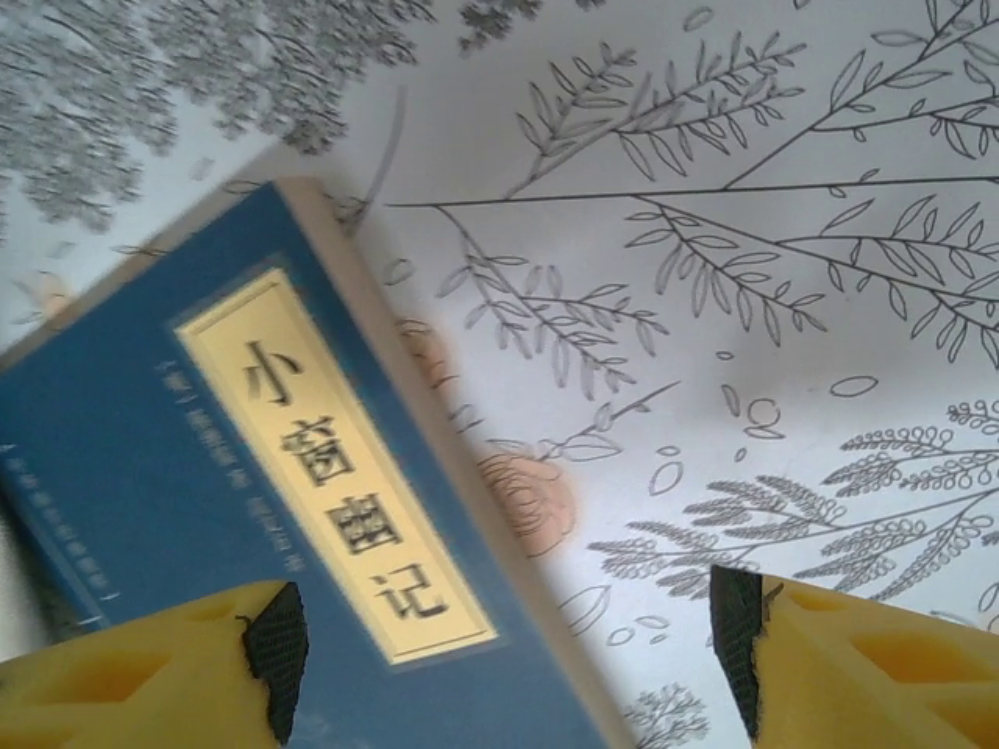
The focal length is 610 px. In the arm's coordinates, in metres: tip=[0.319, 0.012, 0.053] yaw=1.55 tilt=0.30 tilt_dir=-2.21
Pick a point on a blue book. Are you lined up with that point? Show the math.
Blue book: pixel (230, 422)
Going straight down, the gripper lands at: (555, 486)
Gap right in the picture ≈ -0.070 m
Gap up in the picture ≈ 0.015 m
Picture right, in the arm's axes = (cos(yaw), sin(yaw)) = (cos(1.55), sin(1.55)) = (0.021, 1.000)
Picture up, in the arm's axes = (-sin(yaw), cos(yaw)) = (-1.000, 0.021)
Move = gap right × picture right + gap up × picture up = -0.070 × (0.021, 1.000) + 0.015 × (-1.000, 0.021) = (-0.016, -0.070) m
New position = tip + move = (0.319, 0.012) + (-0.016, -0.070) = (0.303, -0.058) m
Distance to move = √((-0.016)² + (-0.070)²) = 0.072 m
Lined up (within 0.02 m)? 0.072 ≥ 0.02, so no
